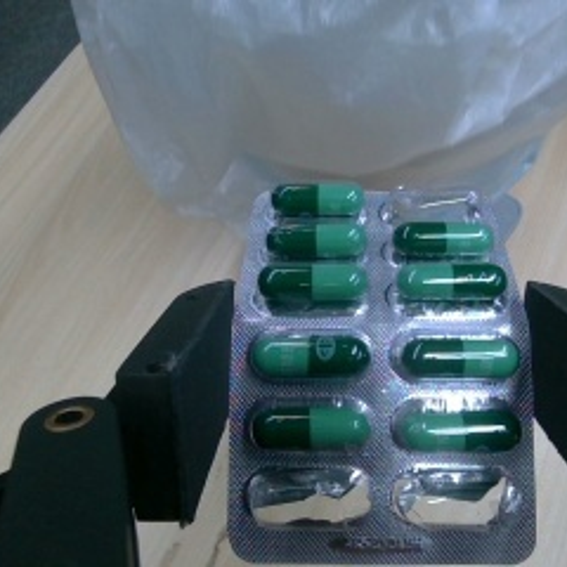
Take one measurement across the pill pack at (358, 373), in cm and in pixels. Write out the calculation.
Actual span ~ 4.9 cm
Opposite edges: (232, 373), (530, 373)
Span in the image = 530 - 232 = 298 px
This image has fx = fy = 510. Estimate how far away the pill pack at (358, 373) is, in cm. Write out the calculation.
Distance = focal length * actual span / span in the image = 510 * 4.9 / 298 = 8.4 cm
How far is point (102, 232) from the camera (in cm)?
39.5
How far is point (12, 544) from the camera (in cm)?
4.5
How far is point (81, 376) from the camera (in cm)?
34.8
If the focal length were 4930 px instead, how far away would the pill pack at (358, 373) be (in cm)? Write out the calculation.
Distance = focal length * actual span / span in the image = 4930 * 4.9 / 298 = 81.1 cm
